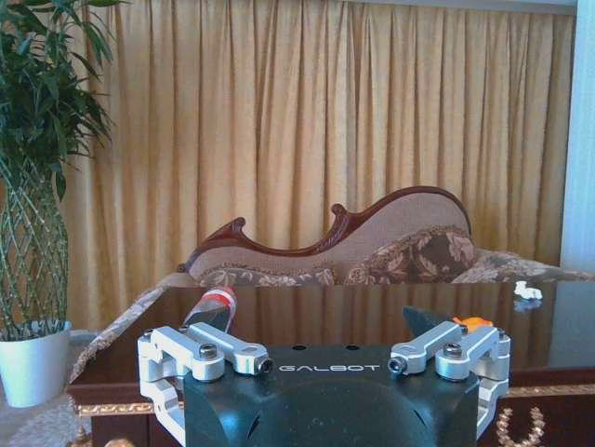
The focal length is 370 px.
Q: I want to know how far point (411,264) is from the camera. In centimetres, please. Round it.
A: 186 centimetres
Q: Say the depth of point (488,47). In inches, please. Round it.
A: 105 inches
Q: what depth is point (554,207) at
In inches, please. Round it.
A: 111 inches
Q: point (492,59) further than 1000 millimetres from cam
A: yes
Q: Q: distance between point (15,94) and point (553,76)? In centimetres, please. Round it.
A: 341 centimetres
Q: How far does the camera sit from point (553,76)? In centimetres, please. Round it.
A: 273 centimetres
